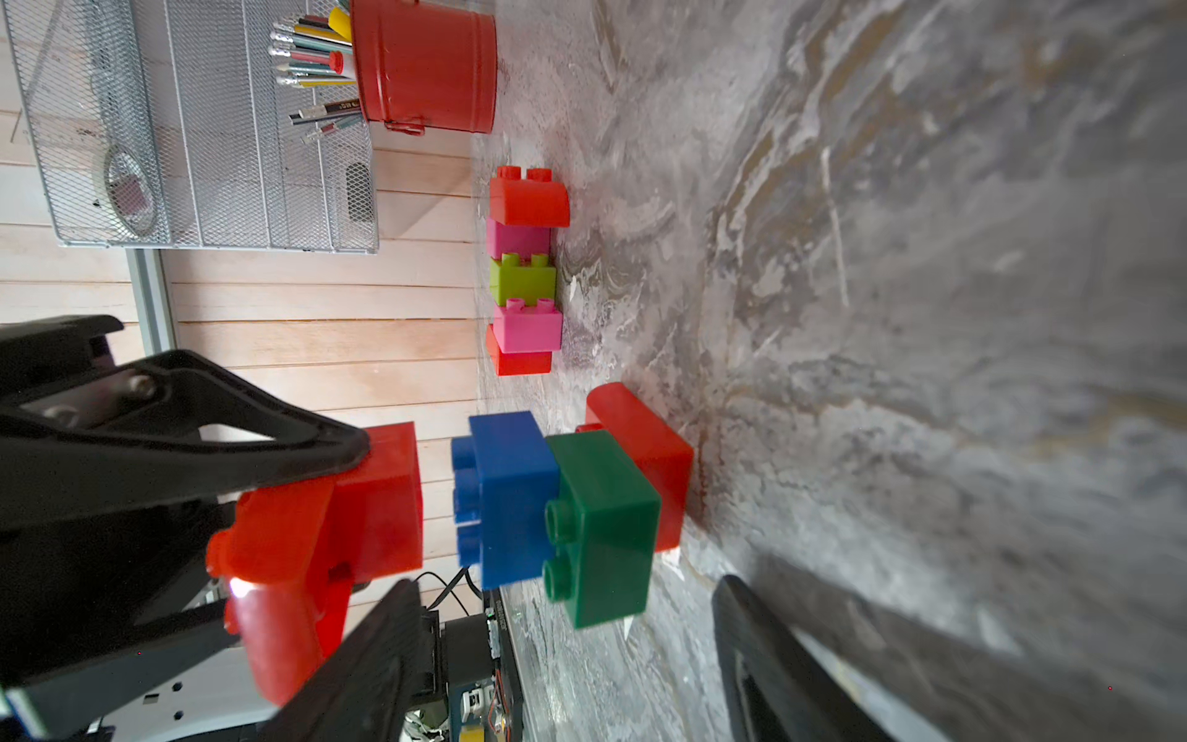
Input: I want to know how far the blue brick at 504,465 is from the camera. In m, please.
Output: 0.098 m
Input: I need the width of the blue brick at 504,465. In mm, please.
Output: 24 mm
